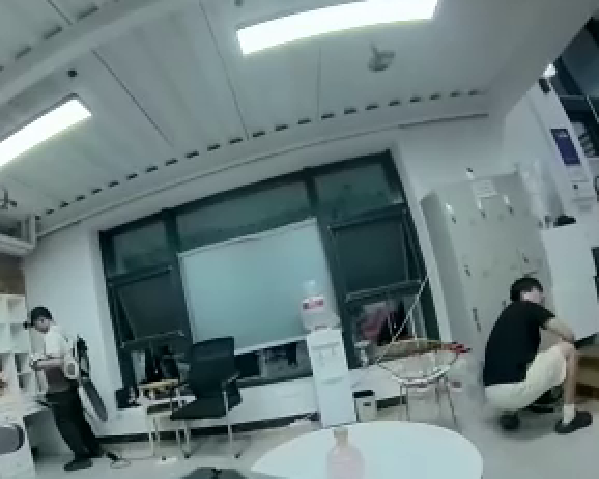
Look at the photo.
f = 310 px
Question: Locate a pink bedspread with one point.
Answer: This photo doesn't show any pink bedspread.

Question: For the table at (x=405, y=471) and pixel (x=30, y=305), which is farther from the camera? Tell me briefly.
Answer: Pixel (x=30, y=305), by depth.

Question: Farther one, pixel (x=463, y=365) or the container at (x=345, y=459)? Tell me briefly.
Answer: Pixel (x=463, y=365) is farther.

